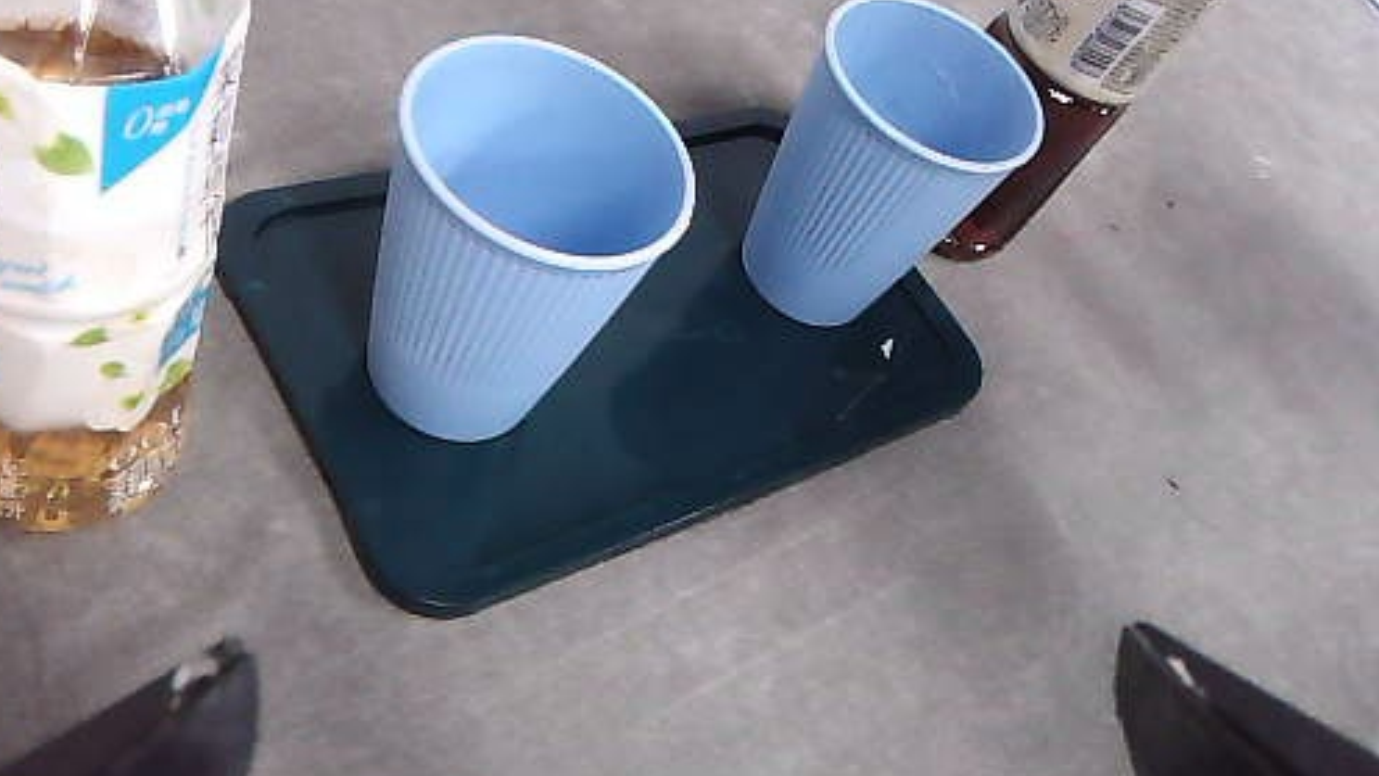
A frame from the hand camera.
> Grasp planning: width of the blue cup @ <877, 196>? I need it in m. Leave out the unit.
0.071
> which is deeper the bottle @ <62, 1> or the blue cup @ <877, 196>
blue cup
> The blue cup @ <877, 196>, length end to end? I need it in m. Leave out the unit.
0.122
